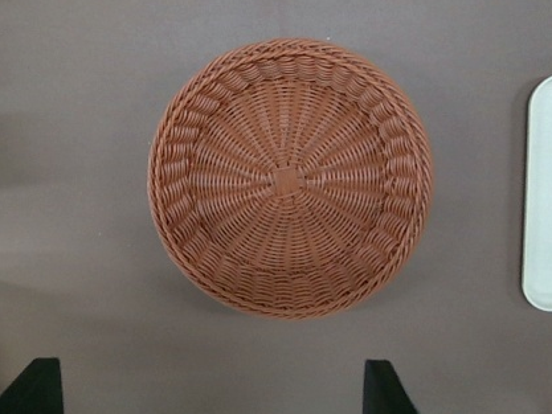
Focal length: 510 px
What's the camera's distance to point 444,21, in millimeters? 544
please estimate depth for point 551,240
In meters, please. 0.588
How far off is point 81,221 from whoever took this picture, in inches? 23.6
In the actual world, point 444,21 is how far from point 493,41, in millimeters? 56
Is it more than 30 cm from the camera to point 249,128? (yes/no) Yes.
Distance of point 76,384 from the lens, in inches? 25.3
